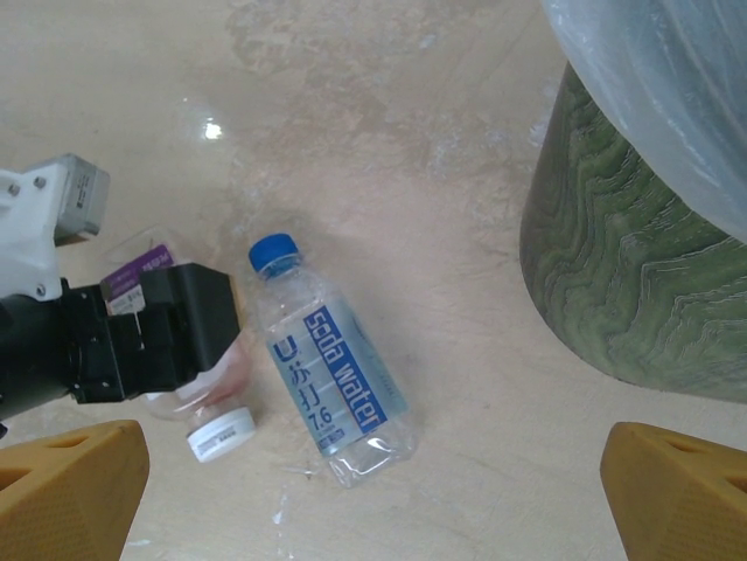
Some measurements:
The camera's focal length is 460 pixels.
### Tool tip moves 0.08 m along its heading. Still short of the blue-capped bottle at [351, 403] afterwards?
Yes.

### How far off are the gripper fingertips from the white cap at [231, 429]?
~0.212 m.

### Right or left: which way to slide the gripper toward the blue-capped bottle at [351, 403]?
Left.

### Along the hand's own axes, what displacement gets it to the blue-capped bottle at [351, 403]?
Left by 0.013 m, down by 0.105 m and forward by 0.127 m.

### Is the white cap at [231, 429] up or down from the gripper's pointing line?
Down.

